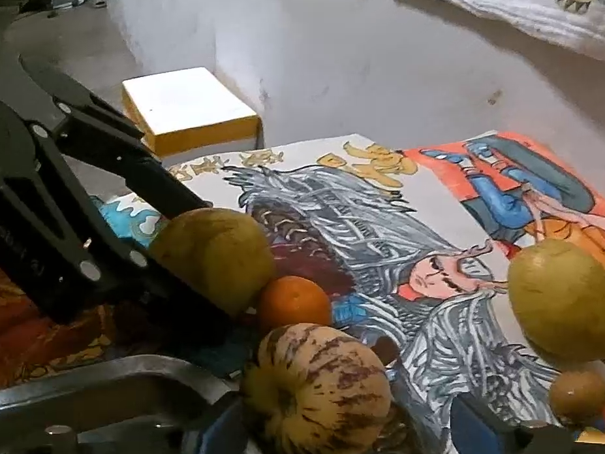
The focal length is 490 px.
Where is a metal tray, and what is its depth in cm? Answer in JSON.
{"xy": [17, 404], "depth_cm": 15.0}
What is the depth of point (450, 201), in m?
0.32
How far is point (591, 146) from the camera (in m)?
0.37
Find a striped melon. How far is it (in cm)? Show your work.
Pixel: (314, 390)
Endpoints: (253, 360), (381, 431)
Size in pixels = sqrt((381 - 253)^2 + (431 - 360)^2) = 146 px
Real size ≈ 4.9 cm
Depth = focal length * real size / size in pixels = 490 * 4.9 / 146 = 16.4 cm
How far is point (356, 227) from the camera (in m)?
0.27
